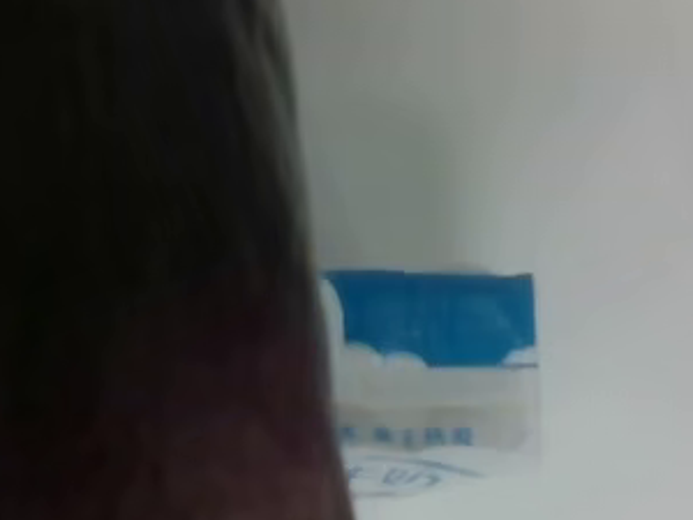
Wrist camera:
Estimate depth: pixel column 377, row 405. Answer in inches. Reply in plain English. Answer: It's roughly 11.0 inches from the lens.
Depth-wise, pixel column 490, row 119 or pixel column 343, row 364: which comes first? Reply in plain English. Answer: The closer one is pixel column 343, row 364.
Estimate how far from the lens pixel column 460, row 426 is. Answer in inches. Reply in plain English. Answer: Approximately 11.1 inches.
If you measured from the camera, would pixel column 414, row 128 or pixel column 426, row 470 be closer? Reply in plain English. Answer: Should be pixel column 426, row 470.
